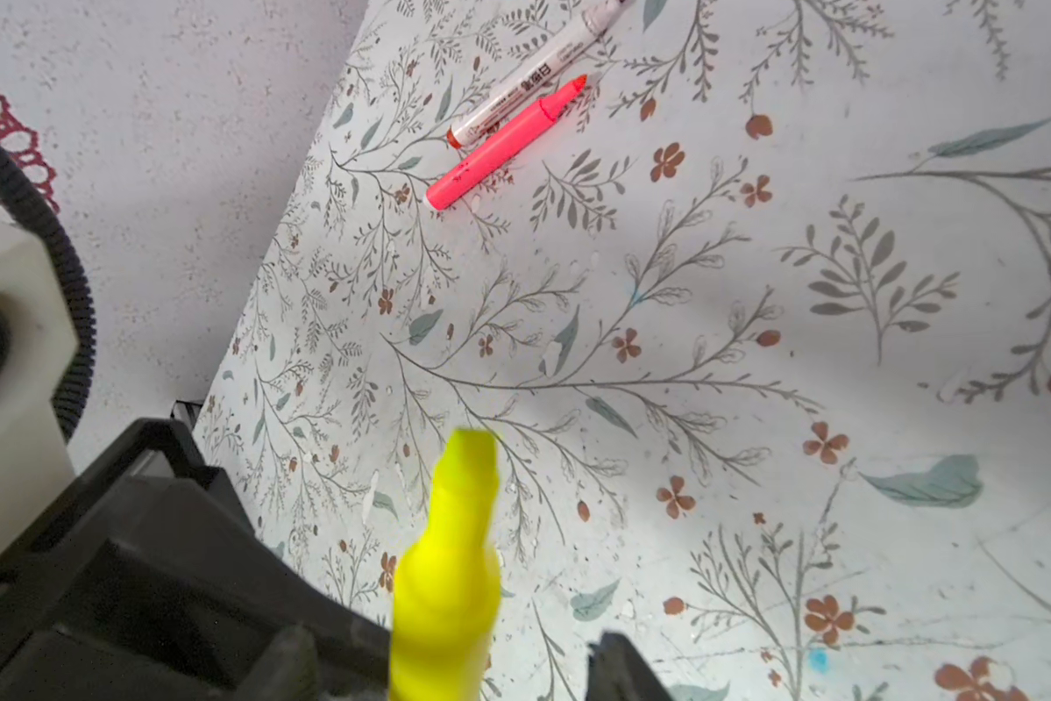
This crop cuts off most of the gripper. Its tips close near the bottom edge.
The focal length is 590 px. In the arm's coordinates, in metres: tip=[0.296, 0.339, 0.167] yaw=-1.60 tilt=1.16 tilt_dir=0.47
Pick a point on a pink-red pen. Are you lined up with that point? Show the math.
Pink-red pen: at (503, 141)
Going straight down, the gripper lands at: (445, 666)
Error right in the picture ≈ -0.087 m, ignoring height (the point only appears right of the landing spot because of the viewpoint)
Error up in the picture ≈ 0.243 m
Picture right, in the arm's axes = (cos(yaw), sin(yaw)) = (cos(-1.60), sin(-1.60)) = (-0.029, -1.000)
Picture up, in the arm's axes = (-sin(yaw), cos(yaw)) = (1.000, -0.029)
Move = error right × picture right + error up × picture up = -0.087 × (-0.029, -1.000) + 0.243 × (1.000, -0.029) = (0.246, 0.080) m
Target = tip + move = (0.296, 0.339) + (0.246, 0.080) = (0.542, 0.419) m
Distance to move = √(0.246² + 0.080²) = 0.259 m
Lined up (within 0.02 m)? 0.259 ≥ 0.02, so no
